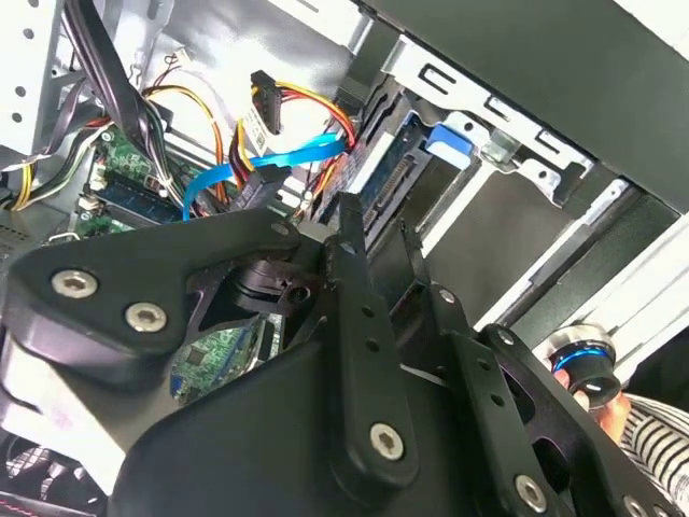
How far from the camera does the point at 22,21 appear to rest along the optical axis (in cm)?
13.3

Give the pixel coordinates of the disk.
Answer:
(401,162)

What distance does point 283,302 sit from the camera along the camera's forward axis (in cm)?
10.9

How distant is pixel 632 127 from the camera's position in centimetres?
13.7

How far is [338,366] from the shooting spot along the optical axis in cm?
7.5

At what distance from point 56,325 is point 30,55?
12.5 cm

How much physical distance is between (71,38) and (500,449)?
7.96 inches

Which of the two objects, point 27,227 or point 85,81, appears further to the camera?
point 27,227

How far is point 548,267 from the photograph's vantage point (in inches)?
6.80

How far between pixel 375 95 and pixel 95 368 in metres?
0.210

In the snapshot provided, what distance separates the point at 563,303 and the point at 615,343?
31.5cm

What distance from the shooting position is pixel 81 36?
0.534ft

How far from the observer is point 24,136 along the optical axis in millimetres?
153

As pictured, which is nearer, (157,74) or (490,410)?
(490,410)

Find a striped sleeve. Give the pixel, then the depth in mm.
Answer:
(644,427), 663 mm

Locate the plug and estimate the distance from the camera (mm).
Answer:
(266, 107), 183 mm

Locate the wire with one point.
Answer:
(290,159)

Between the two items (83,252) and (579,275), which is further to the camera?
(579,275)

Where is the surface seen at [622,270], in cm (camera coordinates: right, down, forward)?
(11.0, 0.6, 16.5)

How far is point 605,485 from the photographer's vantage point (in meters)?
0.079

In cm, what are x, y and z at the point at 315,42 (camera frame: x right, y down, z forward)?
(-1.7, -14.2, 28.1)
